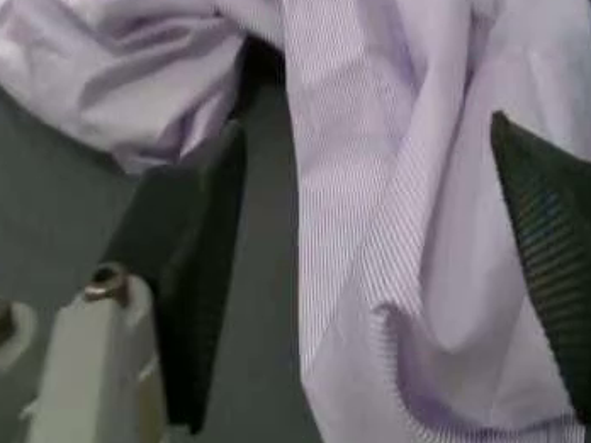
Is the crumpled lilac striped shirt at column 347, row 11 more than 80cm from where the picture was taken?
no

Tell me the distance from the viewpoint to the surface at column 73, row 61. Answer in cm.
31.7cm or so.

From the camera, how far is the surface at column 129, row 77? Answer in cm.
Maybe 32.0cm.

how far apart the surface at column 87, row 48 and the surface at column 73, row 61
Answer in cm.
approx 1.0cm

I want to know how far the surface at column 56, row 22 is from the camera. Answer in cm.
About 31.9cm.

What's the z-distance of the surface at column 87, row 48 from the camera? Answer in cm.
I'd estimate 31.7cm.

